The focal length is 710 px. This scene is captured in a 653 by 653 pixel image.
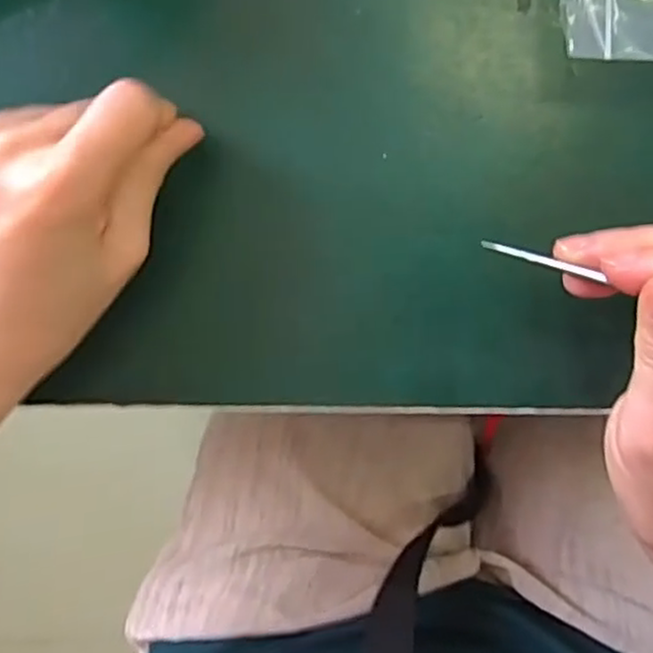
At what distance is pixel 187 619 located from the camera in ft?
1.41

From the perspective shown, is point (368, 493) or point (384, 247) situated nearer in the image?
point (384, 247)

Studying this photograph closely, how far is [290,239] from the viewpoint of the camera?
0.38m

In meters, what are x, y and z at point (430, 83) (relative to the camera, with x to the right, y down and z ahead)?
(0.053, -0.124, 0.340)

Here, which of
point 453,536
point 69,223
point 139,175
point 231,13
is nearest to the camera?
point 69,223

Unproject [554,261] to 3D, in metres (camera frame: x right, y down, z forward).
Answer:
(0.069, -0.020, 0.210)

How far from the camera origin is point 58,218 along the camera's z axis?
0.690 ft

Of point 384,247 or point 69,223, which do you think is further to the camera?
point 384,247

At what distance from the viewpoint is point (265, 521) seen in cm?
43.3

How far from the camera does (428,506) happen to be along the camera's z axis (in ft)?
1.47

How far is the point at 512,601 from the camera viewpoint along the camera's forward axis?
413 millimetres

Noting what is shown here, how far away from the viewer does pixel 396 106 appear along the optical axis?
1.154 ft

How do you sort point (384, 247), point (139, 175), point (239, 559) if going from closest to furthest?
1. point (139, 175)
2. point (384, 247)
3. point (239, 559)

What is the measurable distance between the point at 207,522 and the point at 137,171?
271mm

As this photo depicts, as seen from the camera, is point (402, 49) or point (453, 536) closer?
point (402, 49)

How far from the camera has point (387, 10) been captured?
32.6 cm

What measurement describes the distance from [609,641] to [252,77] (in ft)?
1.14

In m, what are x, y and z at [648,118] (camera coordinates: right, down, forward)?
(0.148, -0.094, 0.298)

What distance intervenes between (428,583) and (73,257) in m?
0.28

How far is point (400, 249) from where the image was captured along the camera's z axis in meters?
0.38

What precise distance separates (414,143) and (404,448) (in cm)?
18.1

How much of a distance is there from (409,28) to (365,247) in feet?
0.39

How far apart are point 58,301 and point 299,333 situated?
0.17 metres
